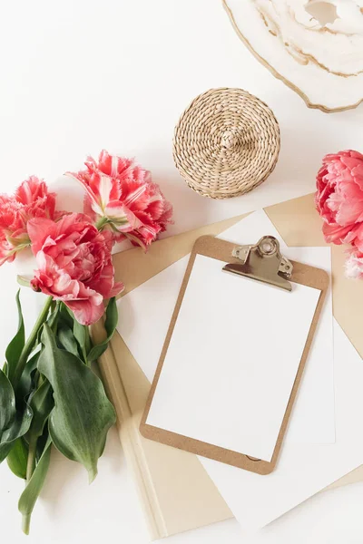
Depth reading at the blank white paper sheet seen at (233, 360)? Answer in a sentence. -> From the look of it, the blank white paper sheet seen at (233, 360) is 1.014 metres from the camera.
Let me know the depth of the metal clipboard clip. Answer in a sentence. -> The z-distance from the camera to the metal clipboard clip is 1.017 metres.
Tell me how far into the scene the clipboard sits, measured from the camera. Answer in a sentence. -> The camera sees the clipboard at a depth of 1.019 metres.
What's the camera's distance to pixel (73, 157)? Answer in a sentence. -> The camera is separated from pixel (73, 157) by 1.036 metres.
